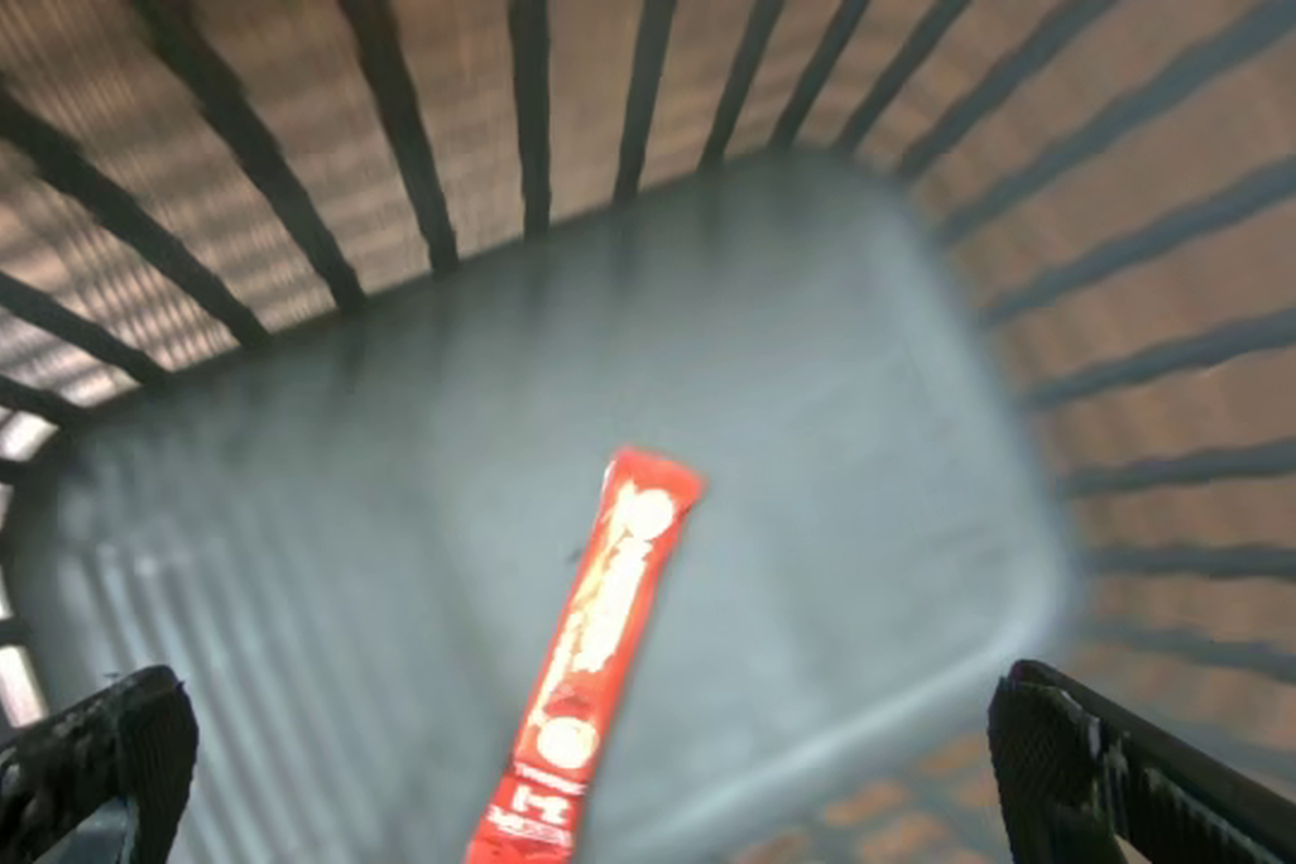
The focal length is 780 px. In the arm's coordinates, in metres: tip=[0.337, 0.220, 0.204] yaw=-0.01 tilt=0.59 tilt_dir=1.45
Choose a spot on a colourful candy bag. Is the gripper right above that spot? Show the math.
Colourful candy bag: pixel (534, 829)
Going straight down, the gripper lands at: (554, 595)
Offset right in the picture ~ -0.006 m
Offset up in the picture ~ -0.081 m
Picture right, in the arm's axes = (cos(yaw), sin(yaw)) = (cos(-0.01), sin(-0.01)) = (1.000, -0.010)
Picture up, in the arm's axes = (-sin(yaw), cos(yaw)) = (0.010, 1.000)
Move = offset right * picture right + offset up * picture up = -0.006 * (1.000, -0.010) + (-0.081) * (0.010, 1.000) = (-0.007, -0.081) m
New position = tip + move = (0.337, 0.220) + (-0.007, -0.081) = (0.330, 0.139) m
Distance to move = sqrt((-0.007)**2 + (-0.081)**2) = 0.081 m
Lined up (within 0.02 m)? 0.081 >= 0.02, so no
